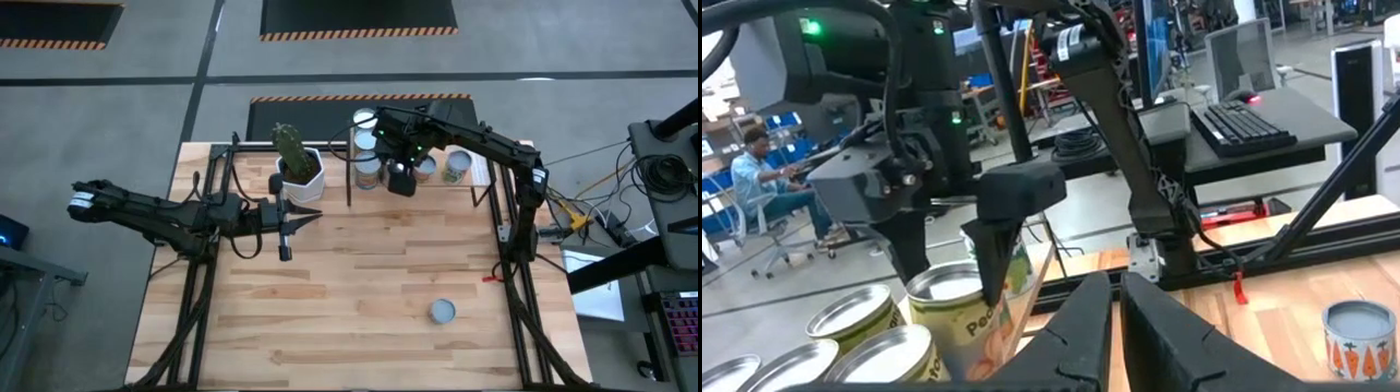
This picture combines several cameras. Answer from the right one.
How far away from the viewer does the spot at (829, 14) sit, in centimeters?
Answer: 24.3 centimeters
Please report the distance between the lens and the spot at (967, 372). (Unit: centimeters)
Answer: 33.8 centimeters
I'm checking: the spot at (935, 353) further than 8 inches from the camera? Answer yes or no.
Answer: Yes
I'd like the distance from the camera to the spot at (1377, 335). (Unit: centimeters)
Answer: 39.8 centimeters
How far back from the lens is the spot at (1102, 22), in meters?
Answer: 0.476 meters
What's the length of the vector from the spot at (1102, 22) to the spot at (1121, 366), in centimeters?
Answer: 41.2 centimeters
